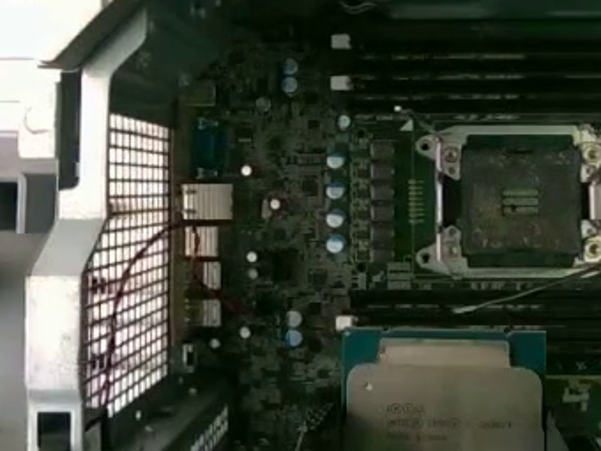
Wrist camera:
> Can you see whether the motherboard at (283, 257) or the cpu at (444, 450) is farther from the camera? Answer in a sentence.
Of the motherboard at (283, 257) and the cpu at (444, 450), the one farther from the camera is the motherboard.
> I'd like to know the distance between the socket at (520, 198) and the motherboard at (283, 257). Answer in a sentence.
Taking depth into account, the socket at (520, 198) and the motherboard at (283, 257) are 121 millimetres apart.
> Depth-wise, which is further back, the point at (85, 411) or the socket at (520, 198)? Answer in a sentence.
Comparing how far the point at (85, 411) and the socket at (520, 198) are from the camera, the farther is the socket at (520, 198).
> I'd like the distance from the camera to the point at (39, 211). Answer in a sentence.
Looking through the camera, the point at (39, 211) is about 365 millimetres away.
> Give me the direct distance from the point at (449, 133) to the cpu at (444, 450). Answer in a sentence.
From the point at (449, 133) to the cpu at (444, 450) it is 214 millimetres.
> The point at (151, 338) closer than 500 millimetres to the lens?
yes
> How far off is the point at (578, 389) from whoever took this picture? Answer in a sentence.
Along the camera's viewing axis, the point at (578, 389) is 339 millimetres out.
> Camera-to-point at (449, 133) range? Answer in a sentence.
The camera sees the point at (449, 133) at a depth of 340 millimetres.
